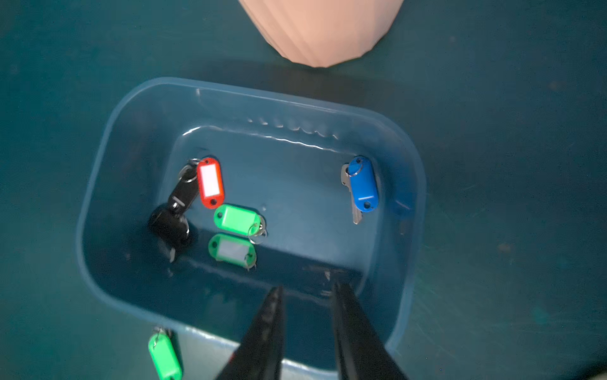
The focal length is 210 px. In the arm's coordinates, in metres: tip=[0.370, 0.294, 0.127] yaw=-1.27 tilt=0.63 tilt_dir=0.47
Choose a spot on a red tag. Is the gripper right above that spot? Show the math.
Red tag: at (210, 182)
Going straight down, the gripper lands at: (321, 261)
Gap right in the image ≈ -0.110 m
Gap up in the image ≈ 0.069 m
Image right, in the arm's axes = (cos(yaw), sin(yaw)) = (cos(-1.27), sin(-1.27)) = (0.296, -0.955)
Image up, in the arm's axes = (-sin(yaw), cos(yaw)) = (0.955, 0.296)
Move = gap right × image right + gap up × image up = -0.110 × (0.296, -0.955) + 0.069 × (0.955, 0.296) = (0.033, 0.125) m
Target = tip + move = (0.370, 0.294) + (0.033, 0.125) = (0.403, 0.419) m
Distance to move = √(0.033² + 0.125²) = 0.129 m
Lined up (within 0.02 m)? 0.129 ≥ 0.02, so no
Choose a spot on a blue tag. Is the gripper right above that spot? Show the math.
Blue tag: at (362, 184)
Going straight down, the gripper lands at: (321, 261)
Gap right in the image ≈ 0.039 m
Gap up in the image ≈ 0.066 m
Image right, in the arm's axes = (cos(yaw), sin(yaw)) = (cos(-1.27), sin(-1.27)) = (0.296, -0.955)
Image up, in the arm's axes = (-sin(yaw), cos(yaw)) = (0.955, 0.296)
Move = gap right × image right + gap up × image up = 0.039 × (0.296, -0.955) + 0.066 × (0.955, 0.296) = (0.075, -0.018) m
Target = tip + move = (0.370, 0.294) + (0.075, -0.018) = (0.445, 0.276) m
Distance to move = √(0.075² + (-0.018)²) = 0.077 m
Lined up (within 0.02 m)? 0.077 ≥ 0.02, so no
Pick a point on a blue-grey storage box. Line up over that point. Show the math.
Blue-grey storage box: at (249, 94)
Going straight down, the gripper lands at: (321, 261)
Gap right in the image ≈ -0.053 m
Gap up in the image ≈ 0.125 m
Image right, in the arm's axes = (cos(yaw), sin(yaw)) = (cos(-1.27), sin(-1.27)) = (0.296, -0.955)
Image up, in the arm's axes = (-sin(yaw), cos(yaw)) = (0.955, 0.296)
Move = gap right × image right + gap up × image up = -0.053 × (0.296, -0.955) + 0.125 × (0.955, 0.296) = (0.104, 0.088) m
Target = tip + move = (0.370, 0.294) + (0.104, 0.088) = (0.474, 0.382) m
Distance to move = √(0.104² + 0.088²) = 0.136 m
Lined up to begin with (within 0.02 m)? 0.136 ≥ 0.02, so no
